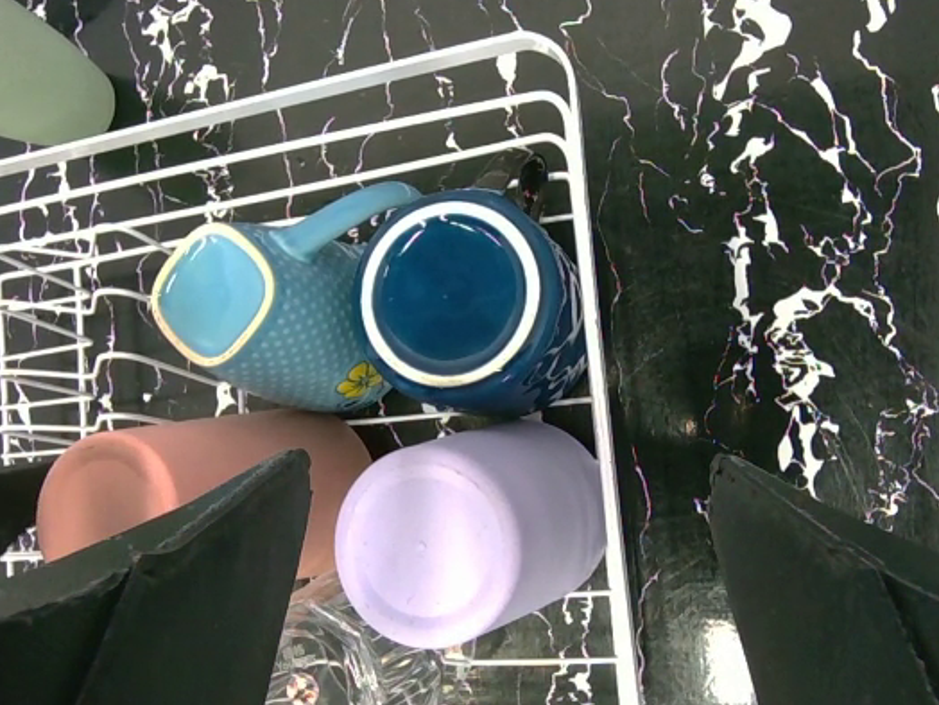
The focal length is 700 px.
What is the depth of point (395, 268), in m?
0.267
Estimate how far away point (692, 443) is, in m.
0.336
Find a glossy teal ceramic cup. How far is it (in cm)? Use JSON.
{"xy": [251, 302], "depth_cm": 25.9}
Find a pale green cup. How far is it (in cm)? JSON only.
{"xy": [9, 79], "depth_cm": 36.4}
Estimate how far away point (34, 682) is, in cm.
6.6
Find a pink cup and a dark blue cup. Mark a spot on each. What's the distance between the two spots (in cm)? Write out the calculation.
Pink cup: at (472, 528), depth ~ 20.6 cm
Dark blue cup: at (466, 289), depth ~ 26.2 cm
Offset across the image ~ 7.7 cm
Depth offset = 26.2 - 20.6 = 5.6 cm
Total distance = sqrt(offset across the image**2 + depth offset**2) = sqrt(7.7**2 + 5.6**2) = 9.5 cm
